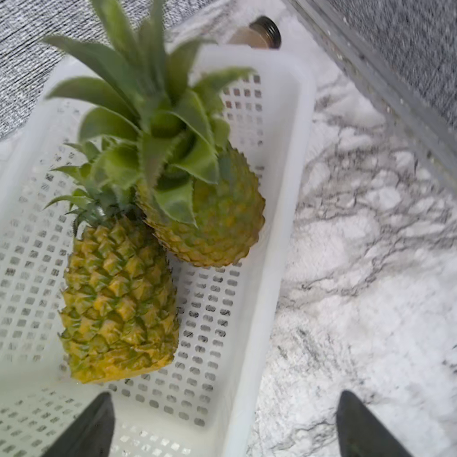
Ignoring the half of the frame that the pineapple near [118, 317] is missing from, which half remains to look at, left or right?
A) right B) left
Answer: B
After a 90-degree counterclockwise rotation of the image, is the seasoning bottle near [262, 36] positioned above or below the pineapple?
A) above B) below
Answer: A
